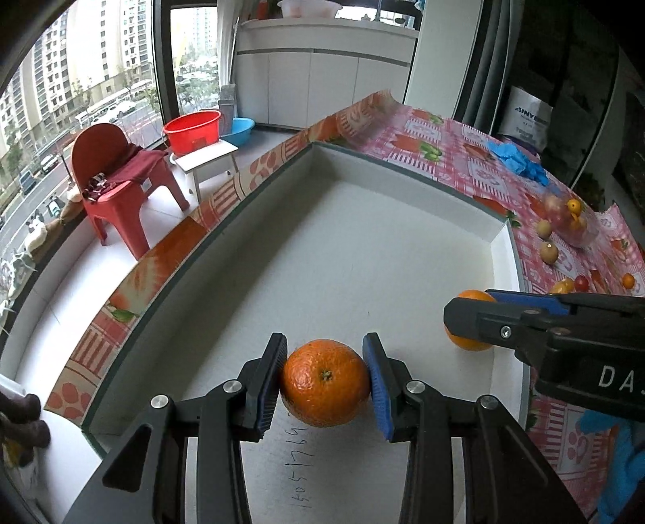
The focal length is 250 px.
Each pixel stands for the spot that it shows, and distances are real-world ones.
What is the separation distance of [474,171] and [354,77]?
4.000 feet

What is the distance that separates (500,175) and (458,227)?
0.845ft

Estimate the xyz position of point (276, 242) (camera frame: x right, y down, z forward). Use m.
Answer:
(-0.036, -0.025, 0.181)

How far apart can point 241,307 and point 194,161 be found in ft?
3.70

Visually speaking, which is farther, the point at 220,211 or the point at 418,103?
the point at 418,103

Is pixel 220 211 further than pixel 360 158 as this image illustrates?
No

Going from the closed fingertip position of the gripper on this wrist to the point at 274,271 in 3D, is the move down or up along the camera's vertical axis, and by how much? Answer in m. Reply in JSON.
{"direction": "up", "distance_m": 0.038}

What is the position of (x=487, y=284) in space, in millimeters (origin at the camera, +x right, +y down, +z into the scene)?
(139, 7, 181)

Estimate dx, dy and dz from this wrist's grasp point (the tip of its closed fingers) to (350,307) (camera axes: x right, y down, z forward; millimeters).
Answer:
(16, -15, 25)

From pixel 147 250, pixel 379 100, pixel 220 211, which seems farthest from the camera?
pixel 147 250

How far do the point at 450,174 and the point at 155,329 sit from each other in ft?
1.22

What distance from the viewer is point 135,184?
667 mm

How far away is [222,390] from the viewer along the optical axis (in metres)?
0.08

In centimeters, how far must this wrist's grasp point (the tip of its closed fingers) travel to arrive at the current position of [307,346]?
2.6

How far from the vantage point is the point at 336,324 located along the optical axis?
0.484 ft

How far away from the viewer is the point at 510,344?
79 mm

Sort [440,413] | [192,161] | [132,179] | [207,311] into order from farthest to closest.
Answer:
[192,161] → [132,179] → [207,311] → [440,413]

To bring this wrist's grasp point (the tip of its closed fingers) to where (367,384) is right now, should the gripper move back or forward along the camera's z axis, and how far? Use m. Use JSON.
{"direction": "back", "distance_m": 0.033}

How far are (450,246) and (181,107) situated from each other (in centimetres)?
177.3

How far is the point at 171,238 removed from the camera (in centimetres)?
13.8

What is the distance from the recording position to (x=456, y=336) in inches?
4.68

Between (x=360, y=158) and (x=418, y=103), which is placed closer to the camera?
(x=360, y=158)

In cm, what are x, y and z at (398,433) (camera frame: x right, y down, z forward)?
(2.3, 5.0, 6.6)

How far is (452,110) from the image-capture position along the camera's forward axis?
0.94 meters

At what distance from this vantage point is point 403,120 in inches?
16.84

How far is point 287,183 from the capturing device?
0.20m

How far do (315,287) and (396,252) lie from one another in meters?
0.07
